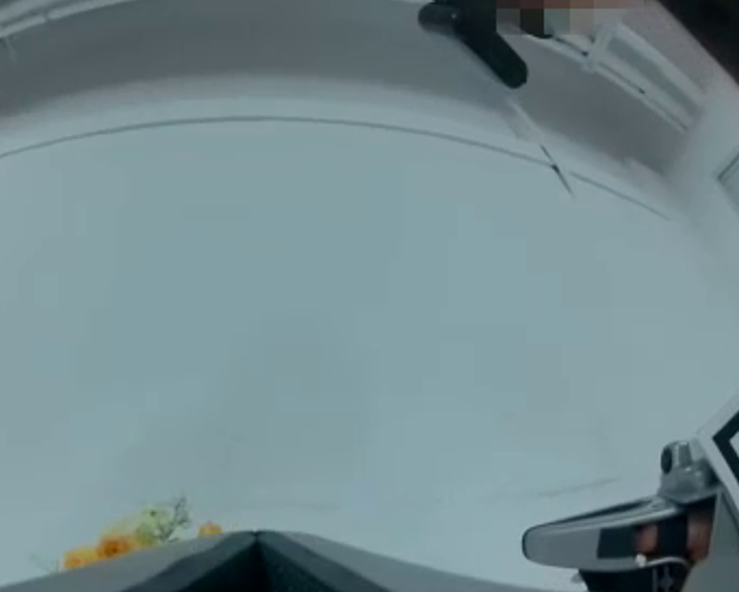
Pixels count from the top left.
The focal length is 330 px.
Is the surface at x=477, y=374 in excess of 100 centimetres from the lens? no
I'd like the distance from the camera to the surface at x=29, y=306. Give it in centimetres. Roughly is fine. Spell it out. forty-five centimetres
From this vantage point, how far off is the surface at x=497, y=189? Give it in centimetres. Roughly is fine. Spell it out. one hundred six centimetres
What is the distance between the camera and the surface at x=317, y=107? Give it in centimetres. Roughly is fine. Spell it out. one hundred eight centimetres
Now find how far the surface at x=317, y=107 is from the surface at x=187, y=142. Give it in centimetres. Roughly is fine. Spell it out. forty-five centimetres
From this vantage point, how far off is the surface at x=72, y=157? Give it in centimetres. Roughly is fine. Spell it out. seventy-three centimetres
